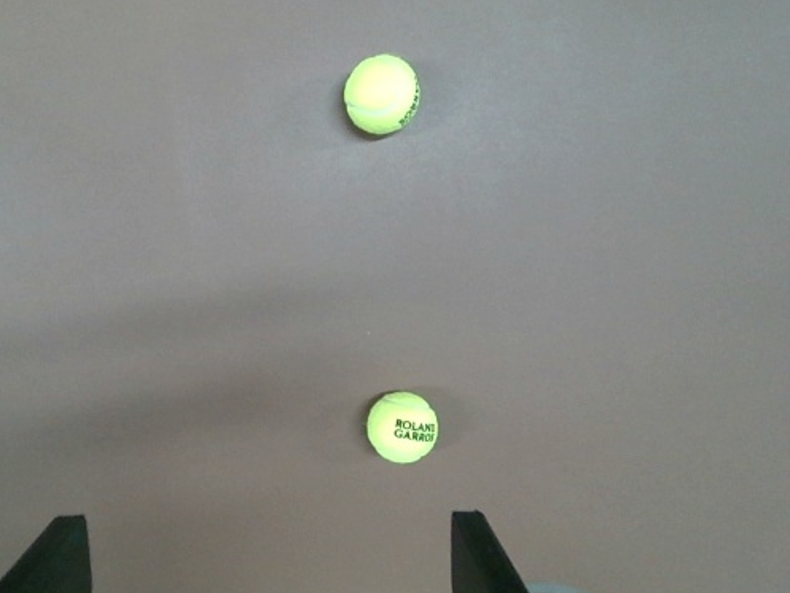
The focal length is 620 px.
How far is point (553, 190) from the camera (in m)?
0.598
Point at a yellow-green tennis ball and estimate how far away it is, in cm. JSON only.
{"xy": [383, 88], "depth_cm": 52.8}
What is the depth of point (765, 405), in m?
0.631
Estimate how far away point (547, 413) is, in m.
0.636
